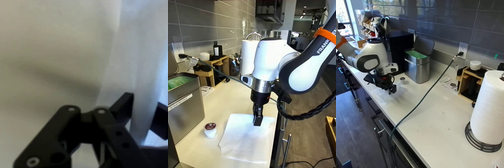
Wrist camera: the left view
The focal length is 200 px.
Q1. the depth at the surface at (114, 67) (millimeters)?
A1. 181 mm

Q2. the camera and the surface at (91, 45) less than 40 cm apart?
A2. yes

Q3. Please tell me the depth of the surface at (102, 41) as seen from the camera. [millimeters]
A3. 173 mm

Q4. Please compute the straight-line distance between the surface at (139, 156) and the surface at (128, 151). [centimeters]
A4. 0.5 cm

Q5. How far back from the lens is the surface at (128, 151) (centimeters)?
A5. 8.2 cm

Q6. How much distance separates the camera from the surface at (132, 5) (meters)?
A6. 0.156 m

